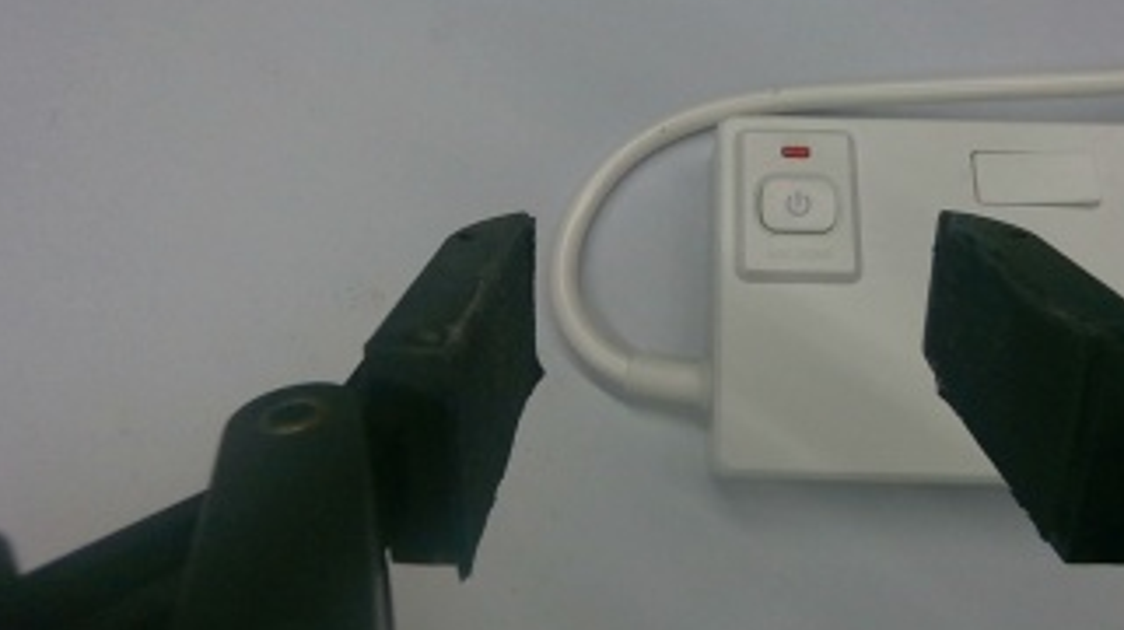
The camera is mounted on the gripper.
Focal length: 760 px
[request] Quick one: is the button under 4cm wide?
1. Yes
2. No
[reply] 1. Yes
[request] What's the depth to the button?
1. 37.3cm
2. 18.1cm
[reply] 2. 18.1cm
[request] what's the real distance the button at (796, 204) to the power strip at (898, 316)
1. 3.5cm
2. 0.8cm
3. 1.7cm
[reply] 1. 3.5cm
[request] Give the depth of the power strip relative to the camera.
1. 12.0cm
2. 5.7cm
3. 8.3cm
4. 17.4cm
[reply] 4. 17.4cm
